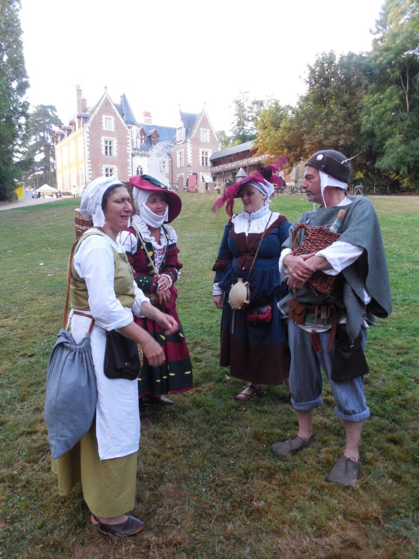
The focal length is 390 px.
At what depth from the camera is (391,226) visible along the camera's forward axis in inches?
538

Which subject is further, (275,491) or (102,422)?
(275,491)

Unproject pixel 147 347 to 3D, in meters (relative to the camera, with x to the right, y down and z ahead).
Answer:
(-0.33, 0.36, 2.05)

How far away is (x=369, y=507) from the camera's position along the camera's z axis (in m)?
2.35

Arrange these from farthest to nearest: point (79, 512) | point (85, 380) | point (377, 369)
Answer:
point (377, 369), point (79, 512), point (85, 380)

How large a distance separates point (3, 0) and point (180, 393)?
31168 mm

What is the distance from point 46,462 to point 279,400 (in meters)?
2.12

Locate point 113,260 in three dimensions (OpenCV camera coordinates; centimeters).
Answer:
(-52, -10, 208)

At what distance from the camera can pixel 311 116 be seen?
28.4 meters

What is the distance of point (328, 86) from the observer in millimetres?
29172

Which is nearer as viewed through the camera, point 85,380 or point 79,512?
point 85,380

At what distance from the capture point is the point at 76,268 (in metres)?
2.05

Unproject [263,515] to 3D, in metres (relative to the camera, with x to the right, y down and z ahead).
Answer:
(0.33, 1.44, 2.36)

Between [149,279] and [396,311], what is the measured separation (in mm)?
4358

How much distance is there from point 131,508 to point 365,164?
3165 cm

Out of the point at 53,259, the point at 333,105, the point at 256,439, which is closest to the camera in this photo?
the point at 256,439

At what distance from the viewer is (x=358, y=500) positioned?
243 cm

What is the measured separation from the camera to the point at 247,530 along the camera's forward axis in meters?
2.26

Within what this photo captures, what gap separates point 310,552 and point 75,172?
149 feet

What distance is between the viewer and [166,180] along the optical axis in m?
4.14

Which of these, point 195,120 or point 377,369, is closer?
point 377,369

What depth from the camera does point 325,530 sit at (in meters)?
2.22

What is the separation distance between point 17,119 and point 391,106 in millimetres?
24294
